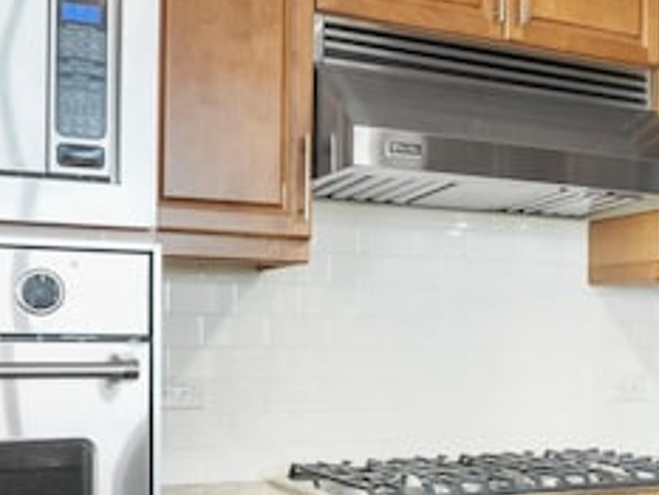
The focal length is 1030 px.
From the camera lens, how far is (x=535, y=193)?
2.57 meters

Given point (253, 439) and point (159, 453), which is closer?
point (159, 453)

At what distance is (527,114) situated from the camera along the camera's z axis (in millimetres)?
2487

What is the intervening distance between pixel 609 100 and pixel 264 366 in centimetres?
113

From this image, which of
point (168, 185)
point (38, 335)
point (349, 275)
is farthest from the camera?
point (349, 275)

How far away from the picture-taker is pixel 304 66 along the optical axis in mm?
2332

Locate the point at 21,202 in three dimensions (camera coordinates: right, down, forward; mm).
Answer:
(-486, -66, 1750)

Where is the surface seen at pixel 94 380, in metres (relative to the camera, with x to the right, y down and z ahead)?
(-0.38, 0.22, 1.75)

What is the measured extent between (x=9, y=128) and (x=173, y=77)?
1.69 feet

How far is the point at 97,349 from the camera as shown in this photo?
1761 mm

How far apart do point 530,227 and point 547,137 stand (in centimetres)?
53

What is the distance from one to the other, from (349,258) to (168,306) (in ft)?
1.59

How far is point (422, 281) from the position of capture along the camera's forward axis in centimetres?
277

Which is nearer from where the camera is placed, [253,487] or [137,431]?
[137,431]

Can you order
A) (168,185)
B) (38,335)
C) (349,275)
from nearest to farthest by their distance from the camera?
(38,335) < (168,185) < (349,275)

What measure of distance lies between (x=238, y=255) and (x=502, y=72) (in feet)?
2.76

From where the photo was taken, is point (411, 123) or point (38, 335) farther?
point (411, 123)

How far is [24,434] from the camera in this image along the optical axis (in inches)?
67.0

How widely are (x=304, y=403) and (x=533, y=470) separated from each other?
0.61m

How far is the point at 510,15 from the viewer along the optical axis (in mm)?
2552

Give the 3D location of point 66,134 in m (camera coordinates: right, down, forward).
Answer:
(-0.42, -0.18, 1.79)

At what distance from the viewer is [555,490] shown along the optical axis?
2.22 meters

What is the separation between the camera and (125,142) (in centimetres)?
182
